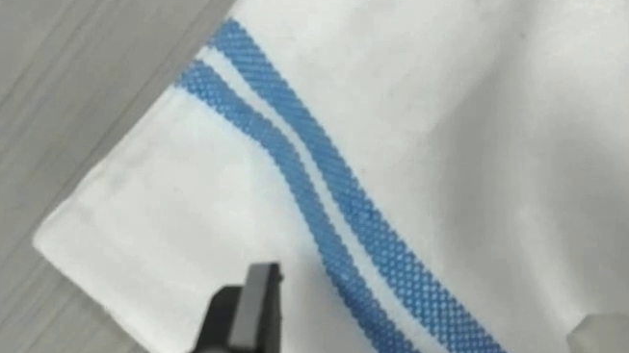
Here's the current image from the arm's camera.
### The spot at pixel (x=105, y=332) closer than the spot at pixel (x=392, y=33)?
nope

### If I'm looking through this camera, how far away is the spot at pixel (x=414, y=78) in metres? Tell me briefly.
It's roughly 0.153 m from the lens.

### What's the range from the camera to the spot at pixel (x=175, y=214) in metres? Tell me briefly.
Approximately 0.192 m.

### How far does the spot at pixel (x=117, y=304) lie from the point of view of this shot in metres? Tell me briefly.
Looks like 0.201 m.

### Compute the depth of the spot at pixel (x=557, y=267) in camera coordinates. (in metres) Tell me briefly.
Around 0.172 m.

### What depth would a depth sensor at the camera report for the spot at pixel (x=543, y=292) in metres? Tell me briefly.
I'd say 0.171 m.

### How distant is the spot at pixel (x=392, y=33) from the spot at pixel (x=543, y=292) in metres? Tell me briefly.
Roughly 0.074 m in a straight line.

